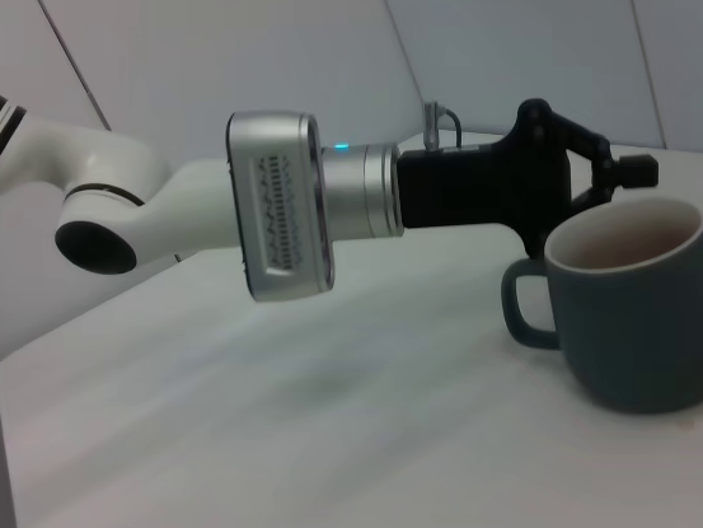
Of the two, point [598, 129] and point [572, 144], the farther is point [598, 129].
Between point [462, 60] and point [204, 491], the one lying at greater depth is point [462, 60].
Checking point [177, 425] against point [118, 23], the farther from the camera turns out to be point [118, 23].
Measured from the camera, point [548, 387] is 44.8 centimeters away.
